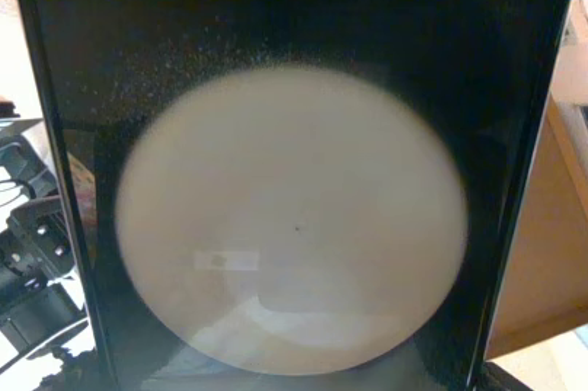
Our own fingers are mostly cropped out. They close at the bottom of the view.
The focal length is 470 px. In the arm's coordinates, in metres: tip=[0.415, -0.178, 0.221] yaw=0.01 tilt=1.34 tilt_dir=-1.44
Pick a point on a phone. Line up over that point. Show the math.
Phone: pixel (297, 231)
Where the gripper would land: (293, 384)
Error right in the image ≈ 0.017 m
Error up in the image ≈ 0.014 m
Image right, in the arm's axes = (cos(yaw), sin(yaw)) = (cos(0.01), sin(0.01)) = (1.000, 0.010)
Image up, in the arm's axes = (-sin(yaw), cos(yaw)) = (-0.010, 1.000)
Move = error right × image right + error up × image up = 0.017 × (1.000, 0.010) + 0.014 × (-0.010, 1.000) = (0.017, 0.014) m
New position = tip + move = (0.415, -0.178) + (0.017, 0.014) = (0.432, -0.164) m
Distance to move = √(0.017² + 0.014²) = 0.022 m
Lined up to begin with (within 0.02 m)? 0.022 ≥ 0.02, so no
